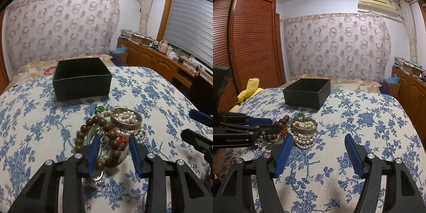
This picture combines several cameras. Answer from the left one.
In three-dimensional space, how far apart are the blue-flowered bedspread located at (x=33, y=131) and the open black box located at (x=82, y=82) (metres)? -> 0.142
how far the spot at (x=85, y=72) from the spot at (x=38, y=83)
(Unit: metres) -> 0.162
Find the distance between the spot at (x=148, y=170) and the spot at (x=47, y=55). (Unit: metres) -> 2.174
